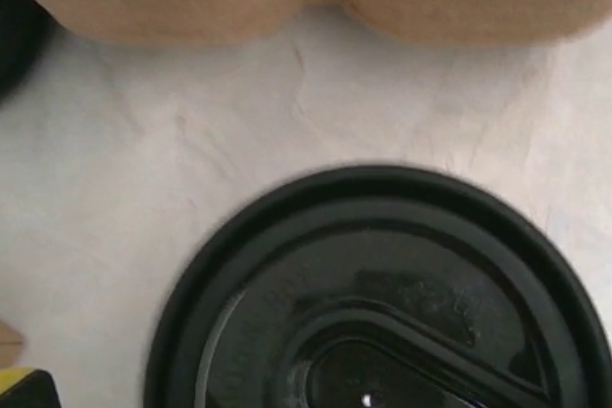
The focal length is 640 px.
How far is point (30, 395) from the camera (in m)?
0.085
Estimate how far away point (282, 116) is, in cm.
25.5
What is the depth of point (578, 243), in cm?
23.1
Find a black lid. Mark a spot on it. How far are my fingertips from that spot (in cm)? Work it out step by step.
Where the fingertips would meet: at (360, 401), depth ≈ 9.3 cm
Black lid: at (381, 369), depth ≈ 12.7 cm
Forward = object depth − fingertip depth = 12.7 − 9.3 = 3.4 cm
Right of the fingertips ≈ 0.4 cm
Down from the fingertips ≈ 0.6 cm
Distance = √(forward² + right² + down²) = √(3.4² + 0.4² + 0.6²) = 3.5 cm
